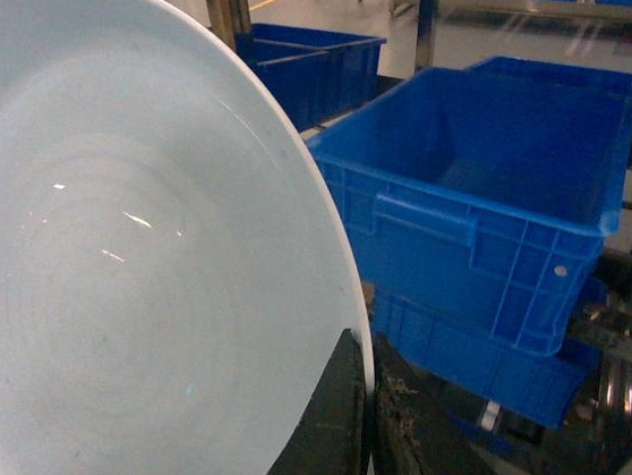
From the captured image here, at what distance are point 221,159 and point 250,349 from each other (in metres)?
0.048

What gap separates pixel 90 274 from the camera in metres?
0.133

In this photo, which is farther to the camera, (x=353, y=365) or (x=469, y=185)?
(x=469, y=185)

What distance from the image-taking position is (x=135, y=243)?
0.127 meters

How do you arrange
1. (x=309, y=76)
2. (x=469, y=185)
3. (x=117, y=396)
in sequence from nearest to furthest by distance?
(x=117, y=396), (x=469, y=185), (x=309, y=76)

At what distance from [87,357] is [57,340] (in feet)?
0.040

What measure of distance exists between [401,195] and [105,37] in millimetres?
375

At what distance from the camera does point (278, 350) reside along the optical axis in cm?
11.1

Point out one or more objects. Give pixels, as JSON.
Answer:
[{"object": "tray", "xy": [483, 186]}]

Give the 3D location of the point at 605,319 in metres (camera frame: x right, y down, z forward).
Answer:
(0.347, 0.098, 0.538)

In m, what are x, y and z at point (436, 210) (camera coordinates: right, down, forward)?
(0.117, -0.026, 0.442)

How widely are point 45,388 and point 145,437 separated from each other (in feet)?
0.127

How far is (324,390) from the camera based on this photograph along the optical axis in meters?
0.077

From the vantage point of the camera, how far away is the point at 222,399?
0.120 meters

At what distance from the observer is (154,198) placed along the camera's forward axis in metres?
0.123

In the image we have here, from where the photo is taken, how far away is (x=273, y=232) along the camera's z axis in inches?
4.17

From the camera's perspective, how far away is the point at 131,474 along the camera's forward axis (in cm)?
13.1

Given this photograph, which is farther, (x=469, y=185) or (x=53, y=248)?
(x=469, y=185)
